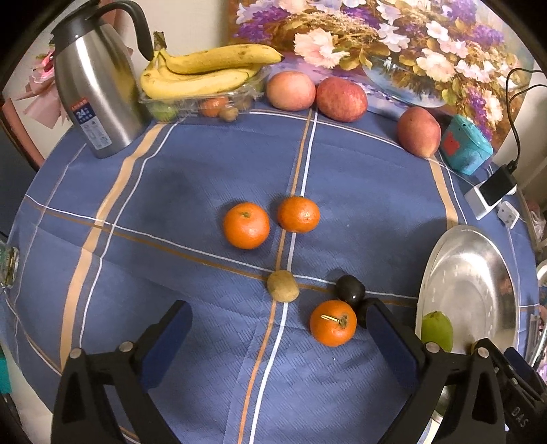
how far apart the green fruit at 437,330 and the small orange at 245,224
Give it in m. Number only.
0.192
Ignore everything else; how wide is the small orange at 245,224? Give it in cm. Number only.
3.8
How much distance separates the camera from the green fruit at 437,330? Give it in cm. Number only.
13.0
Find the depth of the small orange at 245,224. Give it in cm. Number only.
16.5
